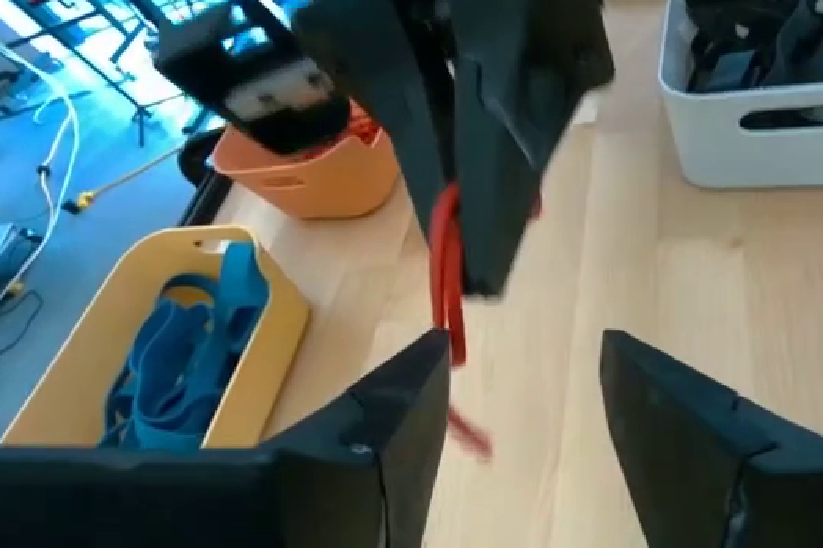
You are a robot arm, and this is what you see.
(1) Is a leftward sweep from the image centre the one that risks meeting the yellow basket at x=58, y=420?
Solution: yes
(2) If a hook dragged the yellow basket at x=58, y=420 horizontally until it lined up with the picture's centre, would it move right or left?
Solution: right
